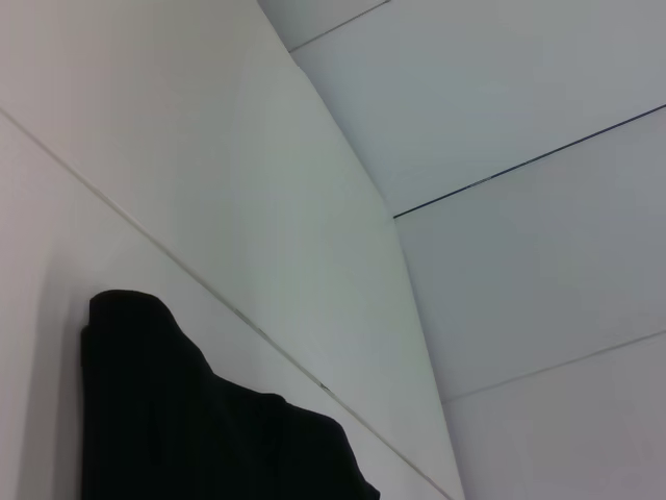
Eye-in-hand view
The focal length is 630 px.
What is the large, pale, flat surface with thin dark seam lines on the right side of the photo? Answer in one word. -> Wall
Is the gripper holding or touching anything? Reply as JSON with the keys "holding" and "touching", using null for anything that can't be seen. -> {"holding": null, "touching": null}
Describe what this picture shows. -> A black, unidentified shape with a rounded, uneven outline sits at the lower left against plain white panelled surfaces crossed by thin seam lines.
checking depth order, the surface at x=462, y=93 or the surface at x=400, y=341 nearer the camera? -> the surface at x=400, y=341
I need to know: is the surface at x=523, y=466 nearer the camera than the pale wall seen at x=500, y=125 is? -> yes
